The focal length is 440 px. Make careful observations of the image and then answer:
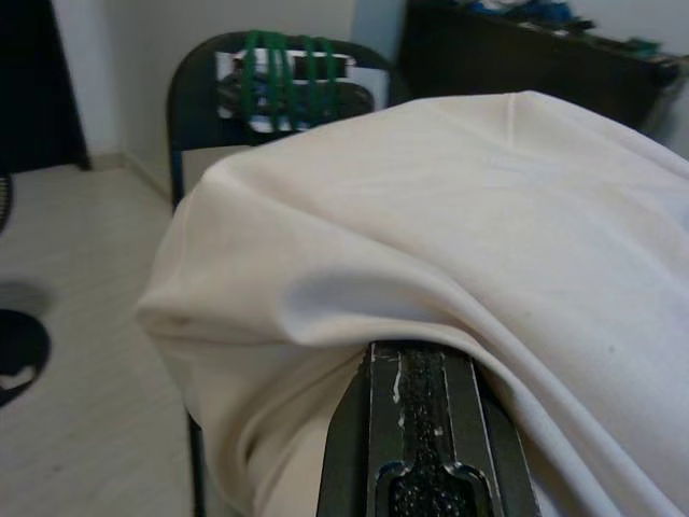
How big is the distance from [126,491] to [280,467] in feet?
3.063

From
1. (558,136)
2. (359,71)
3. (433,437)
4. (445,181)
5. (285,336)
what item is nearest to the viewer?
(433,437)

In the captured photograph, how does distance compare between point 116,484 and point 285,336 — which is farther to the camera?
point 116,484

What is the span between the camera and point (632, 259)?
0.342 ft

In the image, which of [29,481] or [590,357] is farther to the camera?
[29,481]

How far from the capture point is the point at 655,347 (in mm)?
81

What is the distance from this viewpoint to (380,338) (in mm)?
81

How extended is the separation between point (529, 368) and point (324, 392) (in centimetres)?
4.3

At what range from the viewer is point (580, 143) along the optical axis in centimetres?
16.5

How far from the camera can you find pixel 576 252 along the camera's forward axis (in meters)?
0.100

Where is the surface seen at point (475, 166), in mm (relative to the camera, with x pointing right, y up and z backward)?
(42, 31, -146)

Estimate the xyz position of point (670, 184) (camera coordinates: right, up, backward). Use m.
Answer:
(0.106, 0.024, -0.145)

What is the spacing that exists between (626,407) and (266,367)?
0.251 feet

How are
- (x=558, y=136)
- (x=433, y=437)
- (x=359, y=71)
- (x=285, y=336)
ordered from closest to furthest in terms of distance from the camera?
(x=433, y=437) → (x=285, y=336) → (x=558, y=136) → (x=359, y=71)

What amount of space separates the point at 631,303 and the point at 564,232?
0.080 feet

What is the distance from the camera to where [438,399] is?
0.229 ft

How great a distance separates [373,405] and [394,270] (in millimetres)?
26

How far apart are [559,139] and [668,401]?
11.8 cm

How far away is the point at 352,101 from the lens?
0.737 m

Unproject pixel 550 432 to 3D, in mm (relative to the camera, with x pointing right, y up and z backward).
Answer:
(33, -29, -72)

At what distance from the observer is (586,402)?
0.077m

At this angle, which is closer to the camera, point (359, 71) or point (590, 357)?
point (590, 357)

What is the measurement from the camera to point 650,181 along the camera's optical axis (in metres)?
0.147
